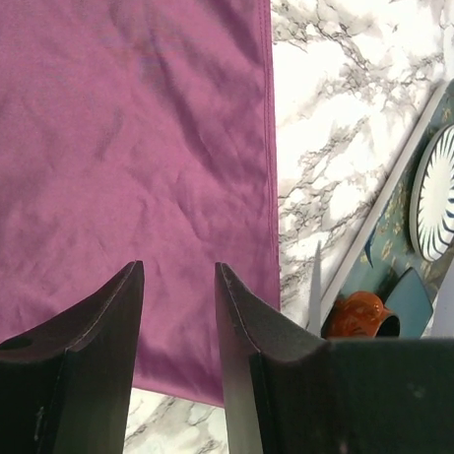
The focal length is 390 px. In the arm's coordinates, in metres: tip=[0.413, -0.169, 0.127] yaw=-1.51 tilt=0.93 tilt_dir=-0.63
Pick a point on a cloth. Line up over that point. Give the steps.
Cloth: pixel (75, 129)
Where the gripper would land: (68, 226)
Gap right in the image ≈ 0.006 m
Gap up in the image ≈ 0.057 m
Image right, in the arm's axes = (cos(yaw), sin(yaw)) = (cos(-1.51), sin(-1.51)) = (0.061, -0.998)
Image up, in the arm's axes = (-sin(yaw), cos(yaw)) = (0.998, 0.061)
Move = gap right · image right + gap up · image up = 0.006 · (0.061, -0.998) + 0.057 · (0.998, 0.061) = (0.057, -0.003) m
Target = tip + move = (0.413, -0.169) + (0.057, -0.003) = (0.470, -0.172) m
Distance to move = √(0.057² + (-0.003)²) = 0.057 m
Lined up already (within 0.02 m)? 0.057 ≥ 0.02, so no
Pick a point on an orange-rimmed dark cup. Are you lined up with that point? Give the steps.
Orange-rimmed dark cup: pixel (361, 315)
Where the gripper would land: (68, 226)
Gap right in the image ≈ 0.293 m
Gap up in the image ≈ -0.134 m
Image right, in the arm's axes = (cos(yaw), sin(yaw)) = (cos(-1.51), sin(-1.51)) = (0.061, -0.998)
Image up, in the arm's axes = (-sin(yaw), cos(yaw)) = (0.998, 0.061)
Move = gap right · image right + gap up · image up = 0.293 · (0.061, -0.998) + (-0.134) · (0.998, 0.061) = (-0.116, -0.301) m
Target = tip + move = (0.413, -0.169) + (-0.116, -0.301) = (0.297, -0.470) m
Distance to move = √((-0.116)² + (-0.301)²) = 0.323 m
Lined up (within 0.02 m)? 0.323 ≥ 0.02, so no
